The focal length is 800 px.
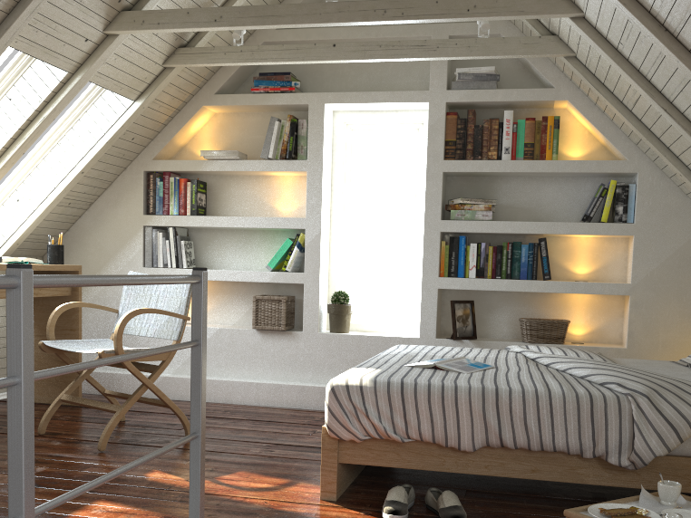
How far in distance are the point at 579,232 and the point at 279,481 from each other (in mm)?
2269

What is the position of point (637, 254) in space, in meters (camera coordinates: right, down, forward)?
(1.56, -0.02, 4.30)

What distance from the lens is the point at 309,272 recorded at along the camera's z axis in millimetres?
4710

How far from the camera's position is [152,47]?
418 cm

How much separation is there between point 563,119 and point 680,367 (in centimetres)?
168

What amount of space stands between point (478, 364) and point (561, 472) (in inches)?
23.2

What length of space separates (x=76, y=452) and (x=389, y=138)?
105 inches

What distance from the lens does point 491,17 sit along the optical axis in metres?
3.39

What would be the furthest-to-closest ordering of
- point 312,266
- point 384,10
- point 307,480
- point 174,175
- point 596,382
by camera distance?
point 174,175, point 312,266, point 384,10, point 307,480, point 596,382

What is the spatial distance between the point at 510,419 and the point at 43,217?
314 centimetres

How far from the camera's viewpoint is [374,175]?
197 inches

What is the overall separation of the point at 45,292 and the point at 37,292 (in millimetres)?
74

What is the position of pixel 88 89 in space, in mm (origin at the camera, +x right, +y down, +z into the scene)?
(-1390, -911, 4441)

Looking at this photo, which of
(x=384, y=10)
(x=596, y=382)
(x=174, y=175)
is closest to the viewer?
(x=596, y=382)

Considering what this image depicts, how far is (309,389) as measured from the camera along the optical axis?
4620mm

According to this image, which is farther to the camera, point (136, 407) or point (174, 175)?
point (174, 175)

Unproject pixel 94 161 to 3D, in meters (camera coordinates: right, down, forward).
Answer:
(-1.40, -0.54, 4.55)

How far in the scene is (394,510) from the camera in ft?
8.37

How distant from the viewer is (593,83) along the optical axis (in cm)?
391

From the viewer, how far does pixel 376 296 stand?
16.4 feet

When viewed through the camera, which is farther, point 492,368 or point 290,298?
point 290,298

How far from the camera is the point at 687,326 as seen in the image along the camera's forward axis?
4.23m

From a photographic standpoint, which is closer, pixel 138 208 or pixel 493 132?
pixel 493 132
